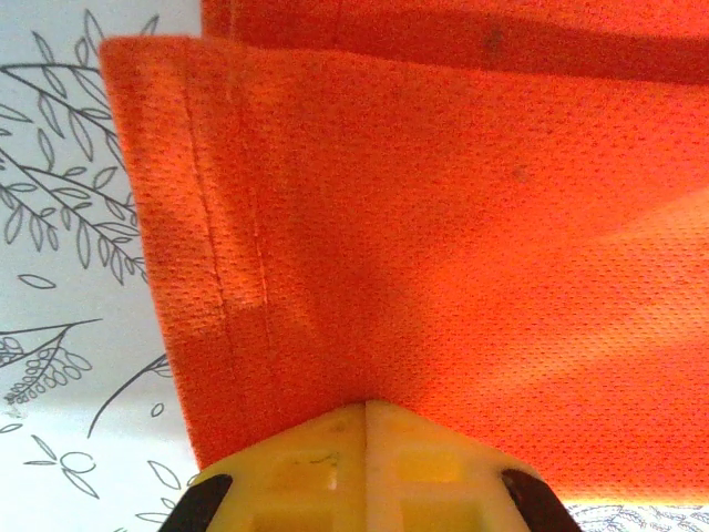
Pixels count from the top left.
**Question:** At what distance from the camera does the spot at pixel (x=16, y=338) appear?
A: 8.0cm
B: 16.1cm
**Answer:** A

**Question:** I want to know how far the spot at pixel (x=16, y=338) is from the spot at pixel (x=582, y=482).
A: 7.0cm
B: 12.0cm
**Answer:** B

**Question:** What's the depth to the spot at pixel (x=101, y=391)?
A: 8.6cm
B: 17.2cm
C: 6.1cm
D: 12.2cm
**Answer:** A

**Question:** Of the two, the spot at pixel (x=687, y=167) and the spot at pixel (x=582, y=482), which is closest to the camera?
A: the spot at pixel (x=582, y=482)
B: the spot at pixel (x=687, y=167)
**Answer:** B

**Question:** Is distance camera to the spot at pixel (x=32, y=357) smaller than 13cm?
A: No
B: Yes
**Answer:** B

